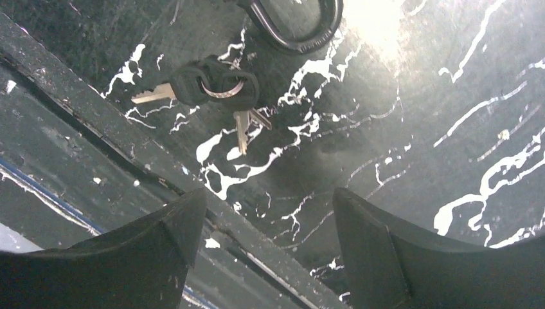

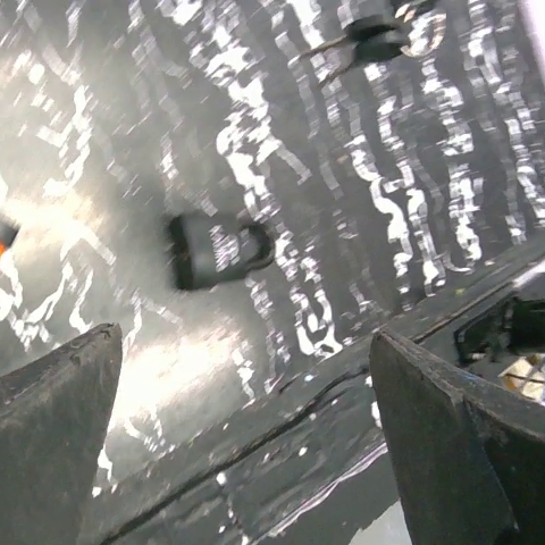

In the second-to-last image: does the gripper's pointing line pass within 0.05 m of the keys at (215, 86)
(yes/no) yes
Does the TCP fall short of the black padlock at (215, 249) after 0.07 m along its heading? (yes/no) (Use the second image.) yes
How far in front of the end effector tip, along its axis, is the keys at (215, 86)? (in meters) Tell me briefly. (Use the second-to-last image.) Something like 0.052 m.
